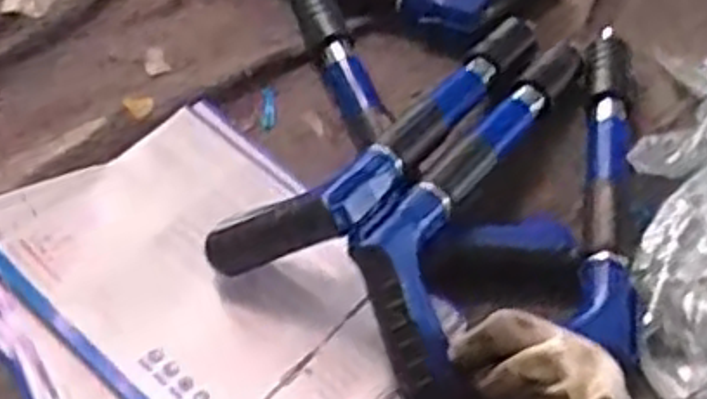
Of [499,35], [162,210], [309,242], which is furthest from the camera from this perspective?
[499,35]

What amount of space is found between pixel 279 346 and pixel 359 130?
18.5 centimetres

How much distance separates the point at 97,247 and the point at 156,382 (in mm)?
116

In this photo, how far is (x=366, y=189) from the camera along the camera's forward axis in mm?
619

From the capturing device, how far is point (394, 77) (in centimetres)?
76.3

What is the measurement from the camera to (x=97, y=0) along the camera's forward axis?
0.819 metres

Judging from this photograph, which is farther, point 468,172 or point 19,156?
point 19,156

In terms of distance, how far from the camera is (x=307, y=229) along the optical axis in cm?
62.9

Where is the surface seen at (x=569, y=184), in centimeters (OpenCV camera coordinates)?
(15.7, -1.1, 71.5)

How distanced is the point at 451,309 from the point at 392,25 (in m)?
0.272

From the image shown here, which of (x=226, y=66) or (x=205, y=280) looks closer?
(x=205, y=280)

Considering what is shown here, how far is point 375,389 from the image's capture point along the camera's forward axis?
61.6 cm

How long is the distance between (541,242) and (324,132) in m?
0.188

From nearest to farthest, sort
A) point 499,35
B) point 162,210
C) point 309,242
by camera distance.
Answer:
1. point 309,242
2. point 162,210
3. point 499,35

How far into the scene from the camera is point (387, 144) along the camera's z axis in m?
0.657

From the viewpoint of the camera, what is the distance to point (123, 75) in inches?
30.90

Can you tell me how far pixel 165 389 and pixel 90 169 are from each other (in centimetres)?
19.3

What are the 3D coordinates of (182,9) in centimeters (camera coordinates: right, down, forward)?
(-14.6, -16.2, 81.9)

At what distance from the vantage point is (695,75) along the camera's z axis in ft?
2.530

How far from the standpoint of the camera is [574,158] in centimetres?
72.7

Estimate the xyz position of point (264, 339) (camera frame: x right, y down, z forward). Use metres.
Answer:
(-0.058, 0.091, 0.635)

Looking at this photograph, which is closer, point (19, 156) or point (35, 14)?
point (19, 156)

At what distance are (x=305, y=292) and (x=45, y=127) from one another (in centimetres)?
26.1
